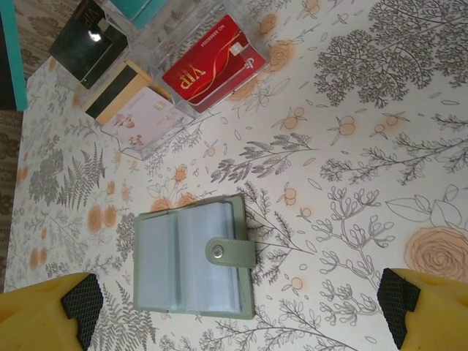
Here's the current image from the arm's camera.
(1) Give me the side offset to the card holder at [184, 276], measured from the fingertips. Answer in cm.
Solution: 4.9 centimeters to the left
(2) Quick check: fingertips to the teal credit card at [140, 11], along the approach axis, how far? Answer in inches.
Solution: ~9.0 inches
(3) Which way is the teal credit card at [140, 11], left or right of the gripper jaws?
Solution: left
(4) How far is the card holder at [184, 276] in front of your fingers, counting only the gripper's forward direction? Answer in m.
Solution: ~0.137 meters
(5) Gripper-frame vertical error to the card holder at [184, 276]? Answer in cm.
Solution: 13.1 centimeters down
